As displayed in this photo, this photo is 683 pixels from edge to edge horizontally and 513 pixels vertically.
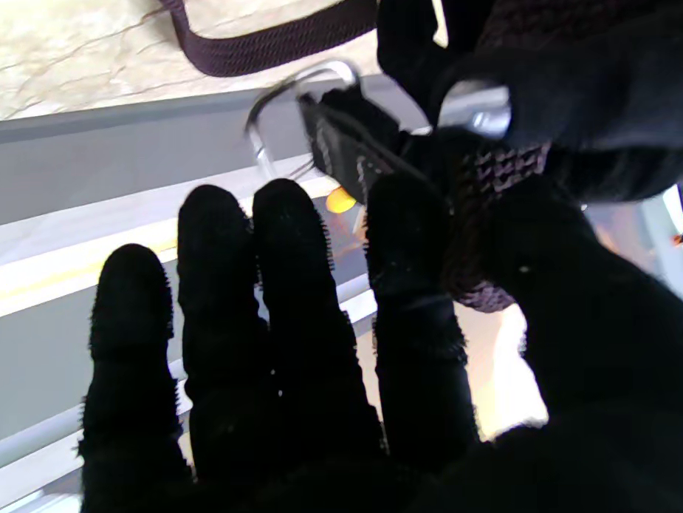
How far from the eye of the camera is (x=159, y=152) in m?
0.384

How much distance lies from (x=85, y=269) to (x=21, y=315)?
5.6 centimetres

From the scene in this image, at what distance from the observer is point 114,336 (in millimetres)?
93

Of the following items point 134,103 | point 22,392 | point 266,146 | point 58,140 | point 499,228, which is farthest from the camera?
point 266,146

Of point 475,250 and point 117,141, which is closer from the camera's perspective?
point 475,250

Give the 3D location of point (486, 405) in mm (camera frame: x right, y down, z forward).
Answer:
(195, 201, 553)

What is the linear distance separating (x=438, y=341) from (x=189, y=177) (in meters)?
0.355

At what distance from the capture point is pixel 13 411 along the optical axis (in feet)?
0.951

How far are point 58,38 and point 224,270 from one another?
0.817 feet

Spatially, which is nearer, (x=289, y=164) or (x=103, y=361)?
(x=103, y=361)

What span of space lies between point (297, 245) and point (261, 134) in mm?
382

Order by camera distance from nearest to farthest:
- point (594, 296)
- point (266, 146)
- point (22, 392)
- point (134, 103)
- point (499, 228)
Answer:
point (594, 296) → point (499, 228) → point (22, 392) → point (134, 103) → point (266, 146)

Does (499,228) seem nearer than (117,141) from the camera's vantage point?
Yes

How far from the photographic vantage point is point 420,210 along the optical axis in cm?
9.6

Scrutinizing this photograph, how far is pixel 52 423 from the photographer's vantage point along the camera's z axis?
0.301 meters

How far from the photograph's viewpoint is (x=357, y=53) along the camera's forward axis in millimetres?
445

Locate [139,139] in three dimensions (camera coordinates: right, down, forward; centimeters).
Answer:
(-19.4, -11.3, 37.8)

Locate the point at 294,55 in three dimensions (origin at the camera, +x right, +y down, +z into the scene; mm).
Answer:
(-40, -174, 346)

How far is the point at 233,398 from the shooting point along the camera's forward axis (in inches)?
3.44

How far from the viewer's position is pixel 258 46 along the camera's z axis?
0.326 metres

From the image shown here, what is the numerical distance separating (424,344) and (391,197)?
37 mm

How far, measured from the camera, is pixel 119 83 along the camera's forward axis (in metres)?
0.328

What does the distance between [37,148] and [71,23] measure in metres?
0.149
